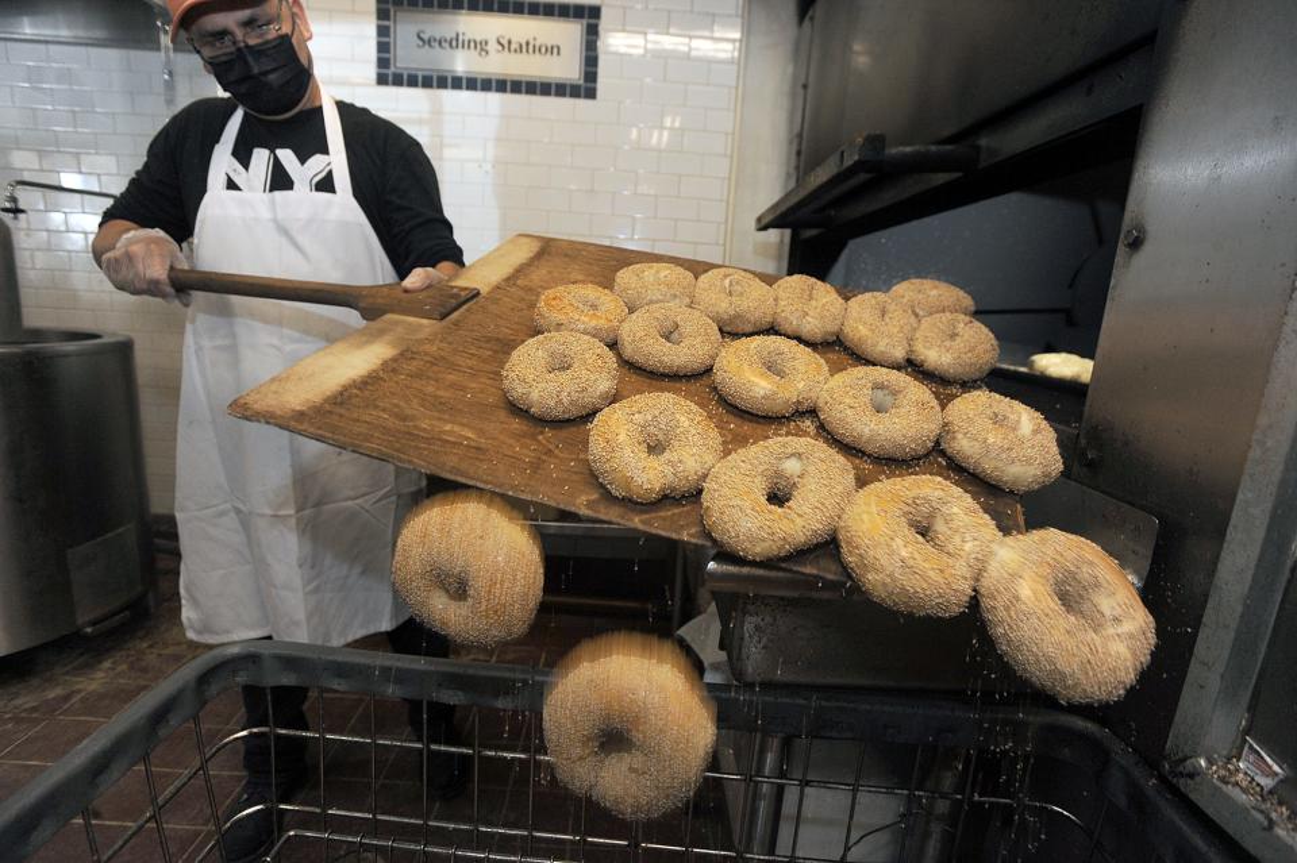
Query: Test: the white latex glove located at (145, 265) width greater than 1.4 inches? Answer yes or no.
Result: Yes.
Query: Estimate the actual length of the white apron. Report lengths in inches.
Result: 31.7 inches.
